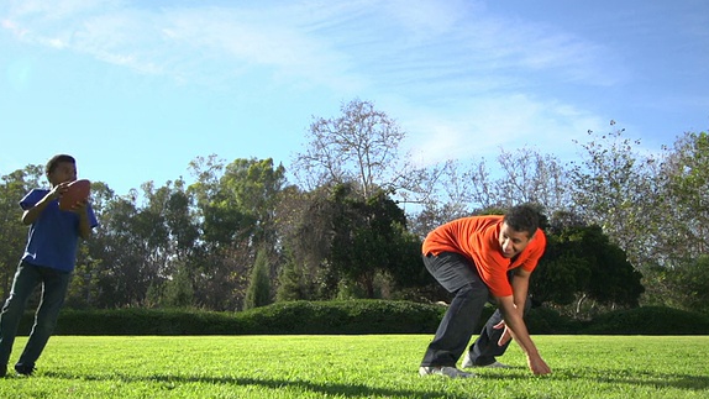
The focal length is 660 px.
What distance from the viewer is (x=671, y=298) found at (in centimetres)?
2910

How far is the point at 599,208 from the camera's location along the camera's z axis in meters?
30.8

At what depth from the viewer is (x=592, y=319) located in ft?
79.4

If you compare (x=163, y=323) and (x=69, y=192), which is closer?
(x=69, y=192)

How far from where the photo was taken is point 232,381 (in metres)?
4.42

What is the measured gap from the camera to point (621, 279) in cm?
2748

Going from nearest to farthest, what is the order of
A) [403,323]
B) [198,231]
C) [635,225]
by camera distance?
[403,323]
[635,225]
[198,231]

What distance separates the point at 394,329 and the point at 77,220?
18310 millimetres

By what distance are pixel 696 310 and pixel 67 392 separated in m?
27.6

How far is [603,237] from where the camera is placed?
27955mm

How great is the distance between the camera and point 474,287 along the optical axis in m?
4.95

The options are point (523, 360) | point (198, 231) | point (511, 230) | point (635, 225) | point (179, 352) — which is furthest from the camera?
point (198, 231)

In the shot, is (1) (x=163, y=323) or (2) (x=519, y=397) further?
(1) (x=163, y=323)

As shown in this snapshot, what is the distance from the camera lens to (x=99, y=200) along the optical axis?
52.4 meters

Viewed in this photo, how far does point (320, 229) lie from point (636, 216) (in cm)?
1439

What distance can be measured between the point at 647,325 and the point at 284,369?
21026mm

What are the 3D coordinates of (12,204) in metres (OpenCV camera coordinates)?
(-17.43, 0.25, 33.74)

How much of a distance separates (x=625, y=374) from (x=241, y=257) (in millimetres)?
41664

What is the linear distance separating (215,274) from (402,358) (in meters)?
40.7

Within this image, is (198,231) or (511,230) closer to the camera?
(511,230)

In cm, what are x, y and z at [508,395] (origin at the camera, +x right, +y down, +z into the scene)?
(88, 113, 375)

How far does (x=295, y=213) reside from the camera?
32.1 metres

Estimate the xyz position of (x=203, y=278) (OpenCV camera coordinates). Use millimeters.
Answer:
(-11099, 5804, 48231)
